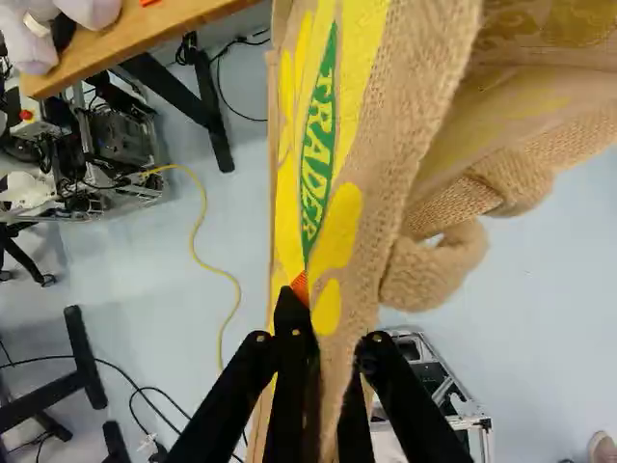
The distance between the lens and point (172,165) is 1.14 m.
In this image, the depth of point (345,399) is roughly 0.09 m.
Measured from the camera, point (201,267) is 1.17 m away.
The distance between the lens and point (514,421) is 1.00 m.
